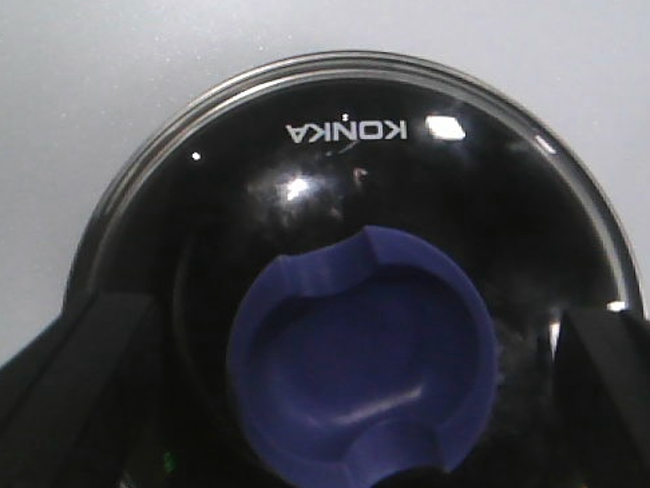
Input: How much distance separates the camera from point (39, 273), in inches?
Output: 11 inches
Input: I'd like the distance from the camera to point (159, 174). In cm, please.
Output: 20 centimetres
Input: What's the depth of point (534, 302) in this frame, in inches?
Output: 7 inches
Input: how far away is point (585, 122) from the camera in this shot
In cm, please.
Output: 28 centimetres
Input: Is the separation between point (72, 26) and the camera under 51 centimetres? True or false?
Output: true
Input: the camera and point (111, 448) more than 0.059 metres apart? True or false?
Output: true
